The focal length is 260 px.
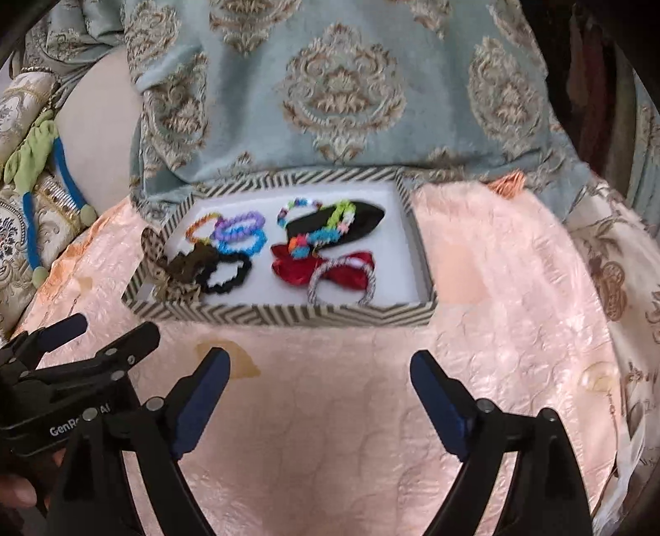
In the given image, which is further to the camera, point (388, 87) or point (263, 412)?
point (388, 87)

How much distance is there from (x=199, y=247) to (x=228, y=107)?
0.849 feet

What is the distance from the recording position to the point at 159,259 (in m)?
0.27

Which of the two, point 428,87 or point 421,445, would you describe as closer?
point 421,445

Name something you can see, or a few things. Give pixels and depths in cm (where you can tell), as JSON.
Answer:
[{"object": "spiral hair tie", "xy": [342, 283]}, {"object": "striped shallow box", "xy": [288, 316], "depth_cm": 20.6}, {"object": "black scrunchie", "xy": [225, 270], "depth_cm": 27.9}]

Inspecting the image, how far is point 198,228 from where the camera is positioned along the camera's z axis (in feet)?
1.14

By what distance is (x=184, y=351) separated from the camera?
0.21m

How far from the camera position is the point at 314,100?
348 mm

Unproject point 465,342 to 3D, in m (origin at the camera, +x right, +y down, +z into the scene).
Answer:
(0.118, 0.062, 0.192)

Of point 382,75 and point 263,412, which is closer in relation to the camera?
point 263,412

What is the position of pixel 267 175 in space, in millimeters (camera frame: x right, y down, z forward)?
(-101, -154, 393)

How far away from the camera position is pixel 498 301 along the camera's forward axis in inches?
8.50

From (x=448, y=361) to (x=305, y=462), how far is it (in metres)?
0.13

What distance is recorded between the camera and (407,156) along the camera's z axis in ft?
1.19

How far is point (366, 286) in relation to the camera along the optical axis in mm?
233

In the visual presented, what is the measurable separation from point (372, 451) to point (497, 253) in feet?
0.85

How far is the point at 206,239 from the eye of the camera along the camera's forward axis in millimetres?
324

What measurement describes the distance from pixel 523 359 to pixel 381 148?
343 mm
